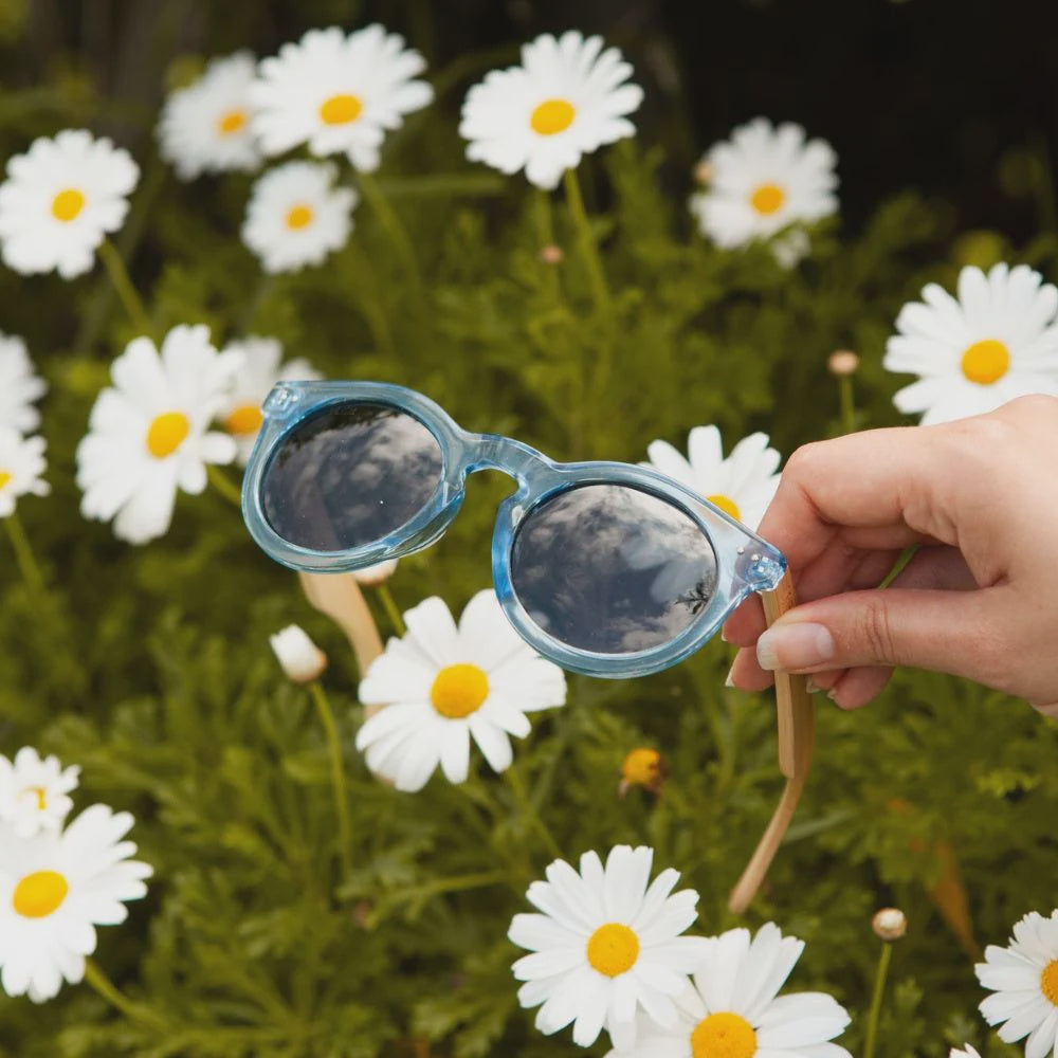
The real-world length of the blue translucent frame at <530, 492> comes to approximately 13.3 centimeters.
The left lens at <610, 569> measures 5.0 centimeters across.
